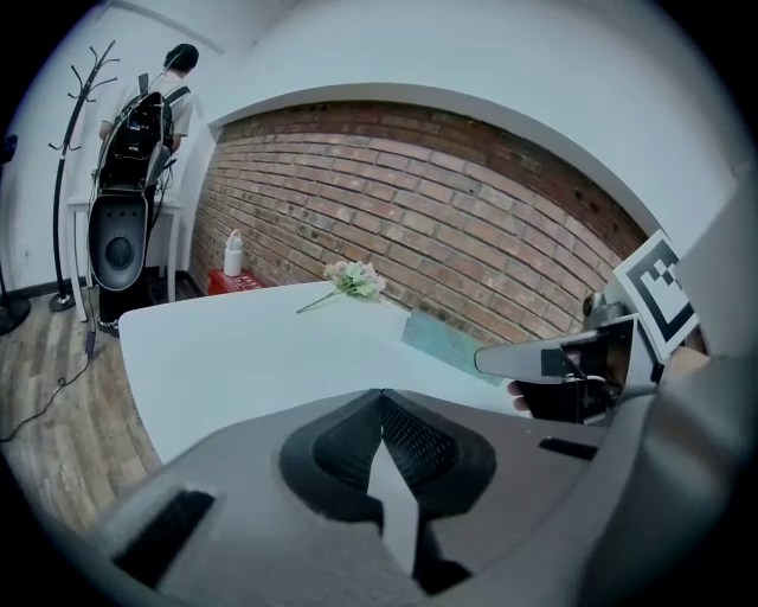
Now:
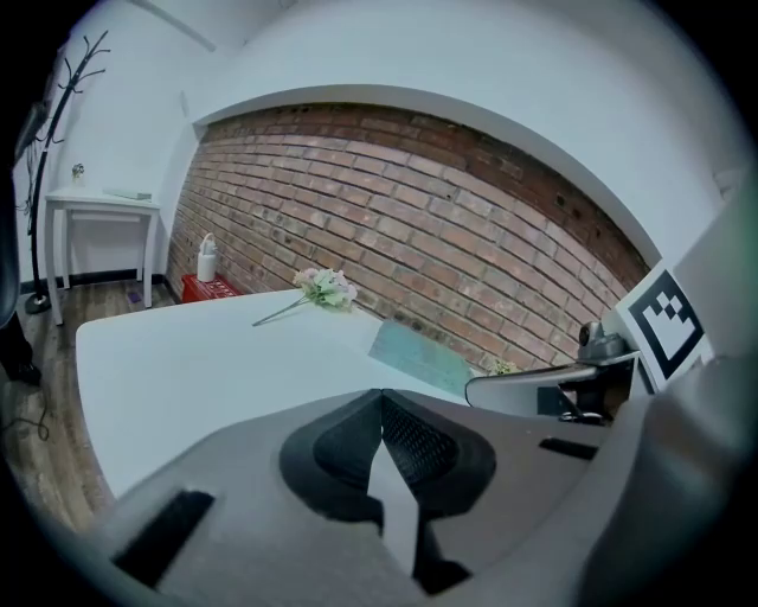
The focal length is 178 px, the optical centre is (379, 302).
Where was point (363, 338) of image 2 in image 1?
[393, 326]
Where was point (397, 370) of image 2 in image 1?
[427, 355]
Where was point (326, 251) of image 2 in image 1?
[352, 245]
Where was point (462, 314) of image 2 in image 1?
[485, 305]
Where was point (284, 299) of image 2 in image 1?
[319, 289]
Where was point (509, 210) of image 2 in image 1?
[530, 204]
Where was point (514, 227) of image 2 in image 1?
[535, 220]
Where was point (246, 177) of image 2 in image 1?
[269, 175]
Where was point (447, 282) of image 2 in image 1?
[471, 274]
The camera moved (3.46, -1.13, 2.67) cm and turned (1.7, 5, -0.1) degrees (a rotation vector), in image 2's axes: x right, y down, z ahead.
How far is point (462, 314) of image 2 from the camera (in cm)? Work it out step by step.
In image 1: (485, 305)
Lens distortion: too large to triangulate
Depth: about 51.1 cm
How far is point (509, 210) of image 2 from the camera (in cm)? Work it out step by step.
In image 1: (530, 204)
Lens distortion: too large to triangulate
Depth: about 43.6 cm
